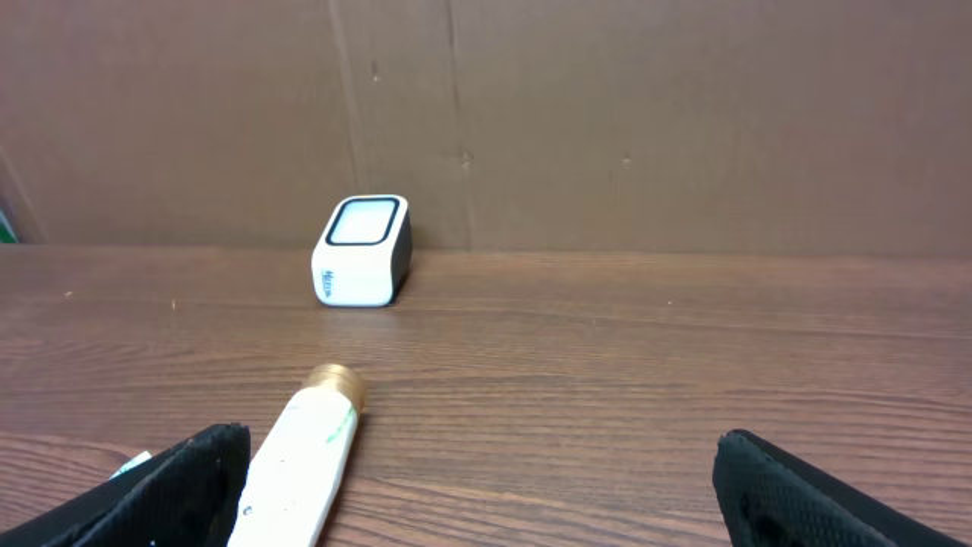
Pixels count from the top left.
[request] Taking leftward in the camera view as positive, is the sideways position of the white tube at (x=298, y=462) minus that of the gripper negative or positive?
A) positive
B) negative
[reply] A
[request] Suppose the white tube at (x=298, y=462) and the white barcode scanner at (x=362, y=251) were aligned directly in front of the lens, one behind the other. Which would be hidden, the white tube at (x=298, y=462) or the white barcode scanner at (x=362, y=251)?
A) the white barcode scanner
B) the white tube
[reply] A
